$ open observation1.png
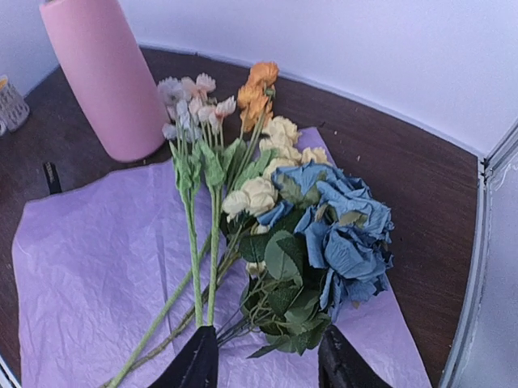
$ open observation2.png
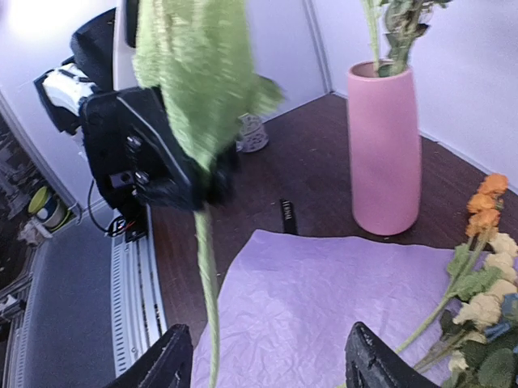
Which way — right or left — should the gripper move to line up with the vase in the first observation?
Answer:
Left.
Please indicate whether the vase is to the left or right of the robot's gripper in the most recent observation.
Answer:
Right.
